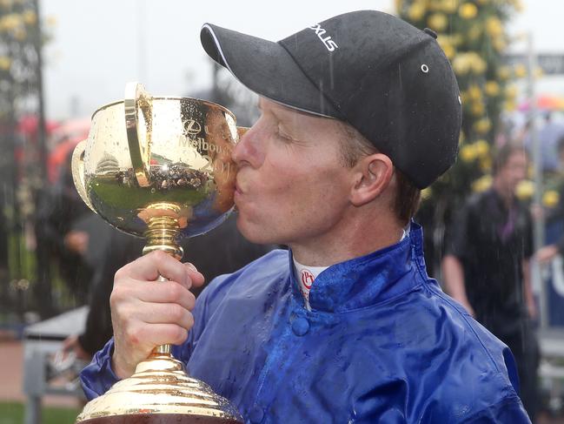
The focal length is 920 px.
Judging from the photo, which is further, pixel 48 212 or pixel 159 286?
pixel 48 212

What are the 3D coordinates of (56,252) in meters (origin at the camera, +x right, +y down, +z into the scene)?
(-2.18, 0.39, 8.93)

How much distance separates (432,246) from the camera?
6305mm

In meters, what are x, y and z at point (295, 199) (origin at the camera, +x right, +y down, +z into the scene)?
(0.02, -0.02, 1.63)

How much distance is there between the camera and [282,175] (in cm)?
161

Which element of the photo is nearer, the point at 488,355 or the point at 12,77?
the point at 488,355

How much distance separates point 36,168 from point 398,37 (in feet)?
27.6

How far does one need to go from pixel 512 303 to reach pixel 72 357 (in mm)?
2287

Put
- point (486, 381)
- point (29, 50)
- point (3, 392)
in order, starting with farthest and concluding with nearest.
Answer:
point (29, 50)
point (3, 392)
point (486, 381)

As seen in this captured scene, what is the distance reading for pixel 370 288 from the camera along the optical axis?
1.59m

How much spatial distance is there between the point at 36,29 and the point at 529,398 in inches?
248

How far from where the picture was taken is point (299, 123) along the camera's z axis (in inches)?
63.3

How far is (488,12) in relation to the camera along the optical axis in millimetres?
6992

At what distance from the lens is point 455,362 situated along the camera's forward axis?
148 centimetres

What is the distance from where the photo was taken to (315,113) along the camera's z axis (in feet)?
5.19

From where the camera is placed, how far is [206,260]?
11.5ft

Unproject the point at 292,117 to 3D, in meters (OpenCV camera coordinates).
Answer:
(0.02, -0.17, 1.61)

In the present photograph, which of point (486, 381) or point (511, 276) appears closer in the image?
point (486, 381)

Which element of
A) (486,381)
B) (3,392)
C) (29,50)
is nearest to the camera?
(486,381)

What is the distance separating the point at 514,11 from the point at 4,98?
5427 mm

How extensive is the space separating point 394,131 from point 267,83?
238 mm

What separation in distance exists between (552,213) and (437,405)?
681 centimetres

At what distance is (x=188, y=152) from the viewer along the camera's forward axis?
63.7 inches
